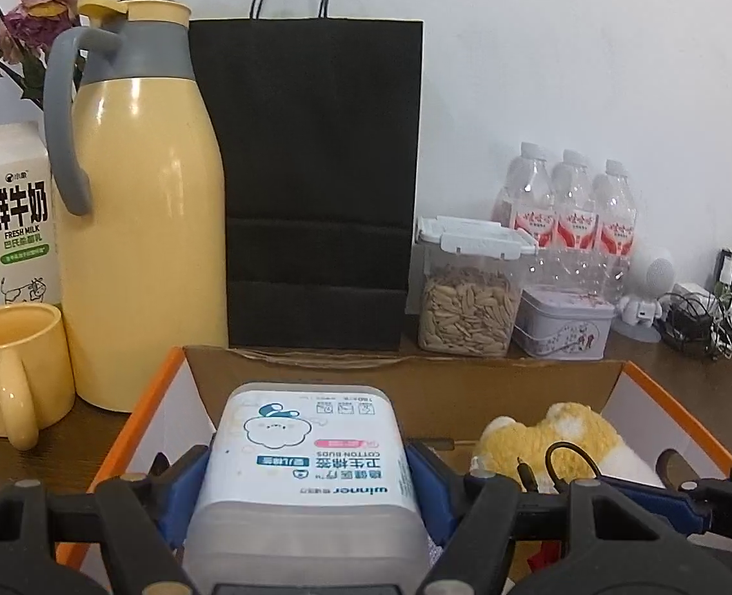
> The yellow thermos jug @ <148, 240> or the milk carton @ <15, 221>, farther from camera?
The milk carton.
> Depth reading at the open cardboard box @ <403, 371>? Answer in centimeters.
31 centimeters.
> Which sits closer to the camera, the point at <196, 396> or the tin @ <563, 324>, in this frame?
The point at <196, 396>.
